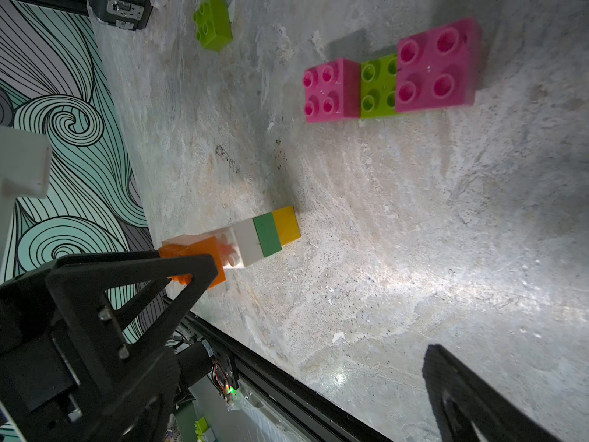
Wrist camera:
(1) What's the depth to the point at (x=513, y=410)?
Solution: 6.4 cm.
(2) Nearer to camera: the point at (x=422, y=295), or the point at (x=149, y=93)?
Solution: The point at (x=422, y=295).
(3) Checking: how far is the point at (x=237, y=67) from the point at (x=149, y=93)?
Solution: 26.9 cm.
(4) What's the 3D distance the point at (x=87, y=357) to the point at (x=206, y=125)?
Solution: 27.0 cm.
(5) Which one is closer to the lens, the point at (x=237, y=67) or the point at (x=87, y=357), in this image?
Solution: The point at (x=87, y=357).
